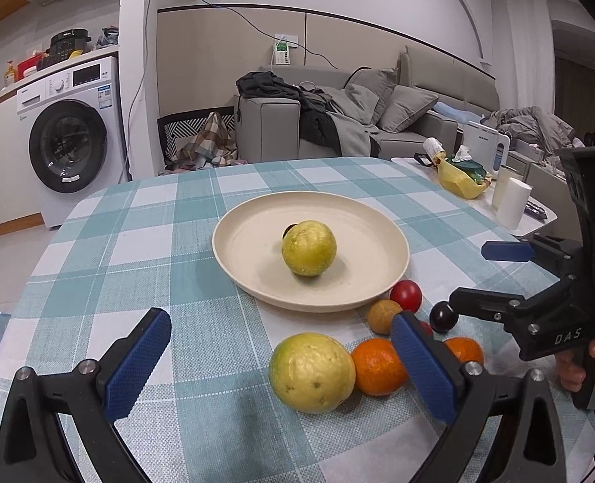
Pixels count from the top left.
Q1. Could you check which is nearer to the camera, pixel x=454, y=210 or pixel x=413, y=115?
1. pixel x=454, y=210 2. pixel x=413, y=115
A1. 1.

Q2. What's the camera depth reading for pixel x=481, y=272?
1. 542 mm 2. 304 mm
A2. 2.

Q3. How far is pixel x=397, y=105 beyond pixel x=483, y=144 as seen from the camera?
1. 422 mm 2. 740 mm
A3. 2.

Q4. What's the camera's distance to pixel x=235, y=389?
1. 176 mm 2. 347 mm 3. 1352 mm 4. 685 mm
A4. 1.

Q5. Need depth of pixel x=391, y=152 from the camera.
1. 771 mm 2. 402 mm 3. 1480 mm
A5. 3.

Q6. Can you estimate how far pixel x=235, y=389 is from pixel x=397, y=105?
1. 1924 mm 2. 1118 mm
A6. 1.

